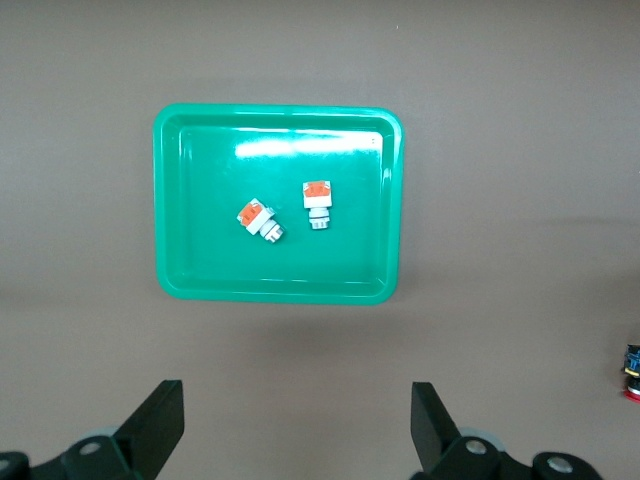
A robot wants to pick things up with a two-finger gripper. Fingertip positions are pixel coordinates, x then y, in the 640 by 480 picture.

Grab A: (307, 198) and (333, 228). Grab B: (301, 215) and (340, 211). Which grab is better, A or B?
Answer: B

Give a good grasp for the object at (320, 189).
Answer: [[298, 205], [338, 204]]

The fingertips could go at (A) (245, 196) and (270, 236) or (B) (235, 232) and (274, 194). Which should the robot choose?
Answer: B

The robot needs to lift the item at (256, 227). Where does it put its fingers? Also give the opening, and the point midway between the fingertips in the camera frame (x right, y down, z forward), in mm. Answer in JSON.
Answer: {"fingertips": [[249, 237], [278, 206]], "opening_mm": 60, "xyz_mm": [-83, -31, 543]}

